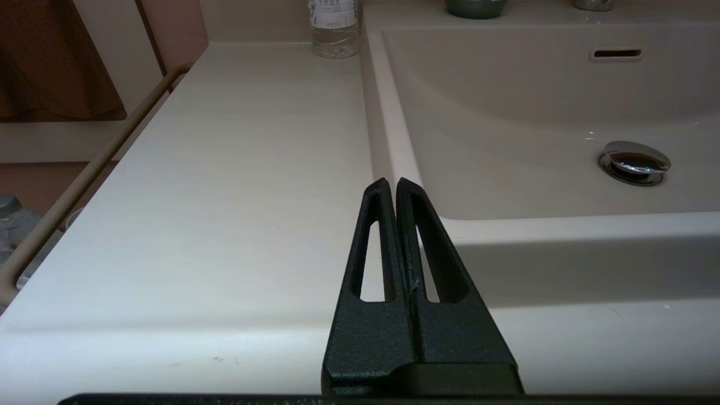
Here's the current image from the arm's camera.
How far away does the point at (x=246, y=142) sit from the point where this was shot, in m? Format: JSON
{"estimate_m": 0.344}
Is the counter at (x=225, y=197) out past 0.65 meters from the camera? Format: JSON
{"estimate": false}
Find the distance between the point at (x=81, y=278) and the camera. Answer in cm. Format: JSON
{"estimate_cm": 22.9}
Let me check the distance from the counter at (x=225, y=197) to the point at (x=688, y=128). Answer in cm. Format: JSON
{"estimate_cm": 56.4}
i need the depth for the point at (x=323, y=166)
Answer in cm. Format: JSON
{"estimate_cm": 31.8}
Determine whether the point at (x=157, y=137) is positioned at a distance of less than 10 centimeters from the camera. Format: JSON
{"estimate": false}
